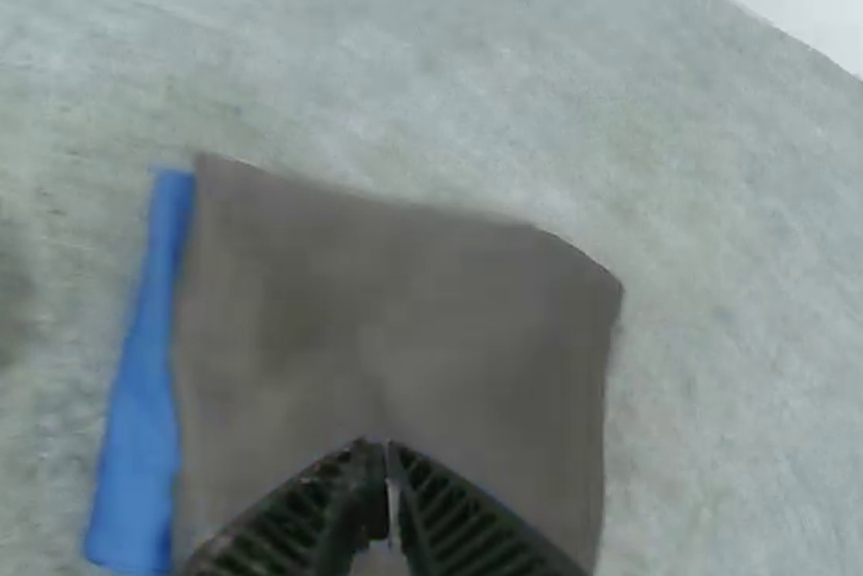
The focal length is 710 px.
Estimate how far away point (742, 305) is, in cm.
36.8
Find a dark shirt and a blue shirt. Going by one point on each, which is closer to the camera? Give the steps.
Dark shirt: at (404, 327), depth ≈ 29.1 cm
Blue shirt: at (152, 374), depth ≈ 24.1 cm
Comparison: 24.1 < 29.1
Closer: blue shirt
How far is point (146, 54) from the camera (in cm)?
26.8
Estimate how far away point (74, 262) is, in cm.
25.3
